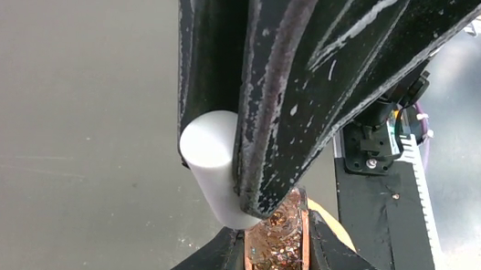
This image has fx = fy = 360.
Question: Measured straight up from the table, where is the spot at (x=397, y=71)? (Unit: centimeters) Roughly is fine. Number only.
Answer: 32

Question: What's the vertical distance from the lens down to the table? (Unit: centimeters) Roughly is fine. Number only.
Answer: 38

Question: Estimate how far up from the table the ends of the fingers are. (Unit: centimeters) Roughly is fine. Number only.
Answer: 24

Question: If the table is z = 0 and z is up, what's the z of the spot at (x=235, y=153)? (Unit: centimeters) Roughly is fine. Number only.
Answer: 32

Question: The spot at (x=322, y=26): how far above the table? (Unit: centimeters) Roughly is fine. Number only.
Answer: 34

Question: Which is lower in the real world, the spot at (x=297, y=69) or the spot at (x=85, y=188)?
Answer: spot at (x=85, y=188)

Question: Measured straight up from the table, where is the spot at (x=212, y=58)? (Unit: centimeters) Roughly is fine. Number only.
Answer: 32

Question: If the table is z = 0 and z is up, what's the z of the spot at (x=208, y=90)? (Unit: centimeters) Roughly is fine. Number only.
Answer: 32

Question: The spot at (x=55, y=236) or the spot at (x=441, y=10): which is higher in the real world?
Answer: spot at (x=441, y=10)

